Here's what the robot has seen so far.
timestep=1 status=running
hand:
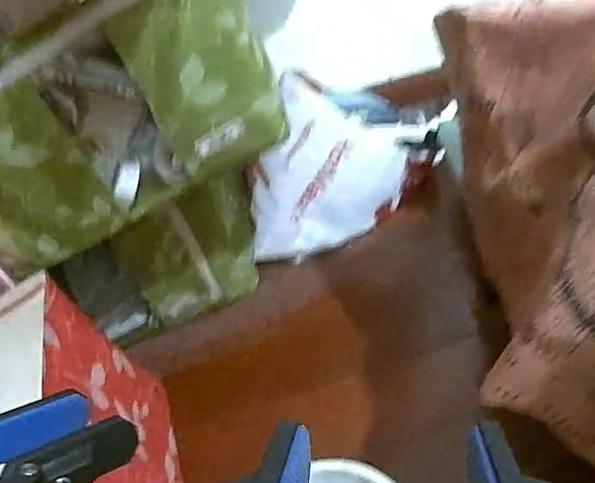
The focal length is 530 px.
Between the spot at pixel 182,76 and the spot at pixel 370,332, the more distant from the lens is the spot at pixel 370,332.
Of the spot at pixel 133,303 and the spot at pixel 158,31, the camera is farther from the spot at pixel 133,303.
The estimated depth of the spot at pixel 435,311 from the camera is 31.4 inches.
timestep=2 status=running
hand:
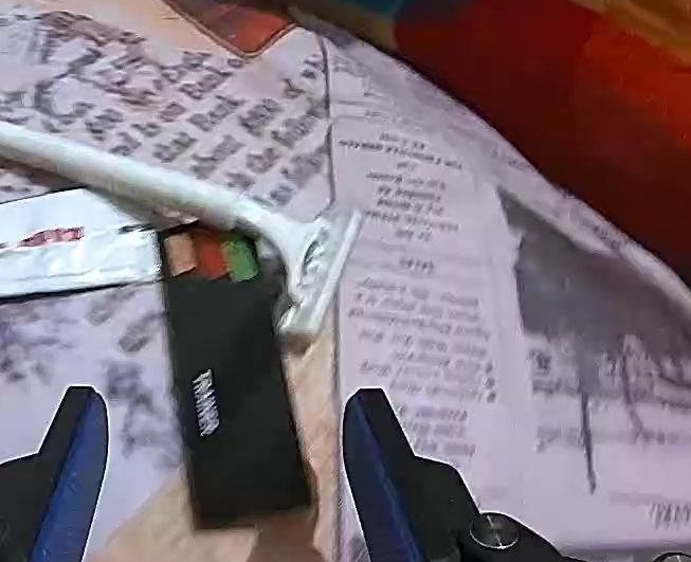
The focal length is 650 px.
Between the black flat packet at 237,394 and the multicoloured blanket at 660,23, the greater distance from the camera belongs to the multicoloured blanket.
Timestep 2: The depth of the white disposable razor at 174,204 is 6.1 inches.
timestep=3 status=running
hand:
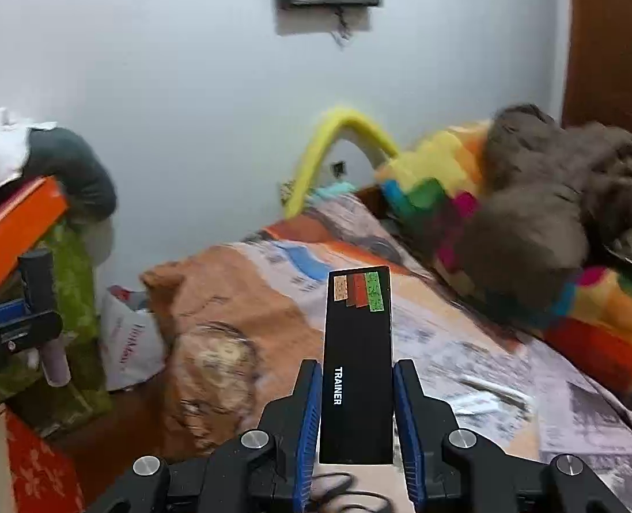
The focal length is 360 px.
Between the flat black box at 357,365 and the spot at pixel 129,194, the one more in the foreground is the flat black box at 357,365.
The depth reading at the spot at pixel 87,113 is 34.7 inches.
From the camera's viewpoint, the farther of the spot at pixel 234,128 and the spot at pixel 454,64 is the spot at pixel 454,64.
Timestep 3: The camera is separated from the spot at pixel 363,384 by 4.4 inches.
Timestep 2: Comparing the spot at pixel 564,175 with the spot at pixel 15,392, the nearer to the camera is the spot at pixel 15,392.
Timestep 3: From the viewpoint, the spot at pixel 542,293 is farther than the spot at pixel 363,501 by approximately 3.7 inches.
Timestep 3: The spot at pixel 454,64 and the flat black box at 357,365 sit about 73.6 inches from each other.
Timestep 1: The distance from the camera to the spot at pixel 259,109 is 23.7 inches.
